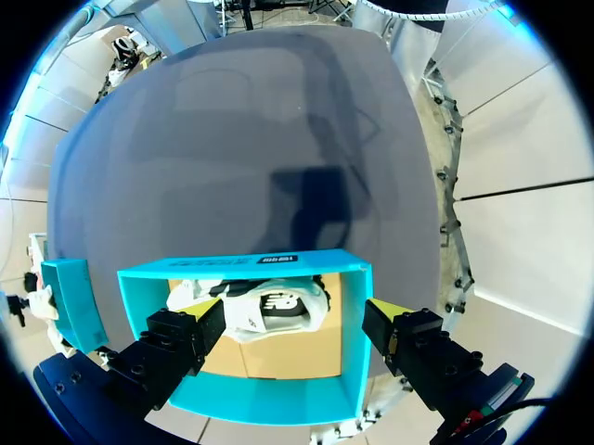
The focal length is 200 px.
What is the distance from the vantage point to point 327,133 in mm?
349

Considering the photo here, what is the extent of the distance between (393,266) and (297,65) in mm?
500

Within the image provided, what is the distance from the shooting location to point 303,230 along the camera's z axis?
1.143ft

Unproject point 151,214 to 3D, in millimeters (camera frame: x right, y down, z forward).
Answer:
(-320, -28, 351)

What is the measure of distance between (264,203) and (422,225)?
0.322 m

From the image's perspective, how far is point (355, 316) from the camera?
0.257 metres

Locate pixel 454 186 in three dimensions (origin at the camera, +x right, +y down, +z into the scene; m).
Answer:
(1.207, -0.307, 1.109)

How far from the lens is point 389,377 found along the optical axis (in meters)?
1.063

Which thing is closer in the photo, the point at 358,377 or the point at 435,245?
the point at 358,377

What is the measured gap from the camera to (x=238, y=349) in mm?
345

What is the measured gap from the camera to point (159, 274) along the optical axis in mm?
209

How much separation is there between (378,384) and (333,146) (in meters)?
1.658

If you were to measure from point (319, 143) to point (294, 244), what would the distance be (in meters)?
0.197

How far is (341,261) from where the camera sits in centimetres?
23.2

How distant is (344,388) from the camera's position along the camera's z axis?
11.45 inches

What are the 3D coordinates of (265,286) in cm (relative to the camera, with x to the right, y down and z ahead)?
(-4.1, 8.1, 26.0)

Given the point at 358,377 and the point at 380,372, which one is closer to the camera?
the point at 358,377

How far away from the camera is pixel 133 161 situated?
352 mm

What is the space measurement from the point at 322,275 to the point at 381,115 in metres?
0.360

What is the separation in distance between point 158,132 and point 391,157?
0.538m
